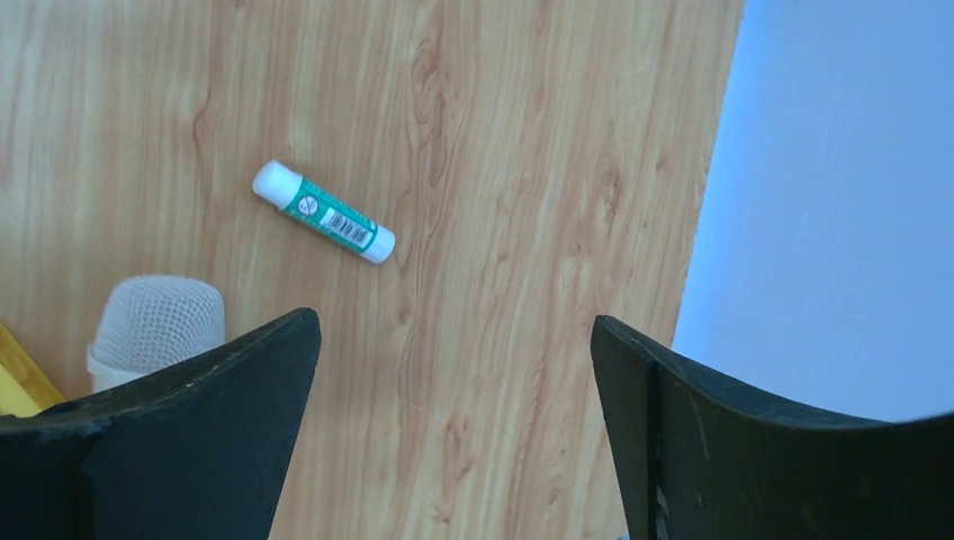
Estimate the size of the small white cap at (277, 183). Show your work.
Real size: about 1.9 cm
Opposite edges: (259, 172), (295, 195)
Apparent size = sqrt((295 - 259)^2 + (195 - 172)^2) = 43 px
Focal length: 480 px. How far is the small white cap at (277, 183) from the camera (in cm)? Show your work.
Distance = focal length * real size / apparent size = 480 * 1.9 / 43 = 21.2 cm
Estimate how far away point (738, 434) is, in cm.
6.5
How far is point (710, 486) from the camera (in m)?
0.073
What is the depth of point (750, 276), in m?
0.476
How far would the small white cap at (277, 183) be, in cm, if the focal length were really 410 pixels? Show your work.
Distance = focal length * real size / apparent size = 410 * 1.9 / 43 = 18.1 cm
